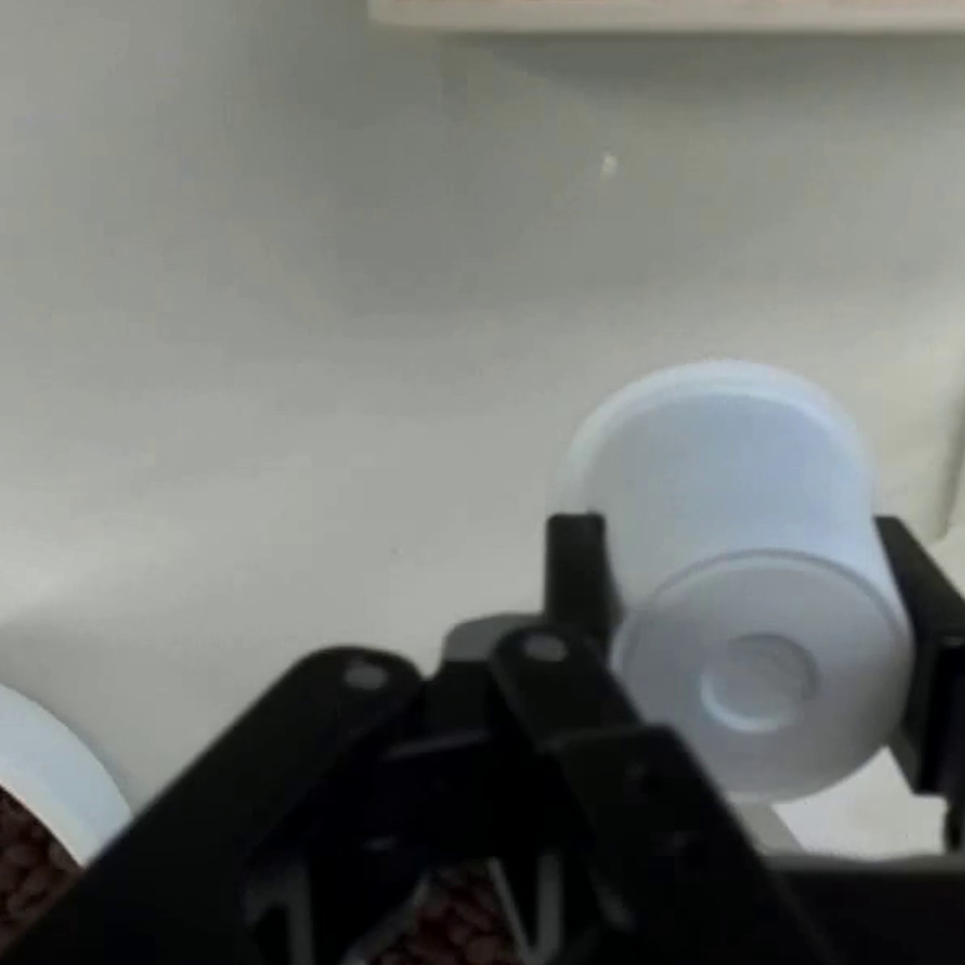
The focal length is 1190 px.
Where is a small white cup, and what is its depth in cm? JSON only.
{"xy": [720, 472], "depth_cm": 14.9}
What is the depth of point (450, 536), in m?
0.27
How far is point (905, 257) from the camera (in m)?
0.24
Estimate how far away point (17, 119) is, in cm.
24.9
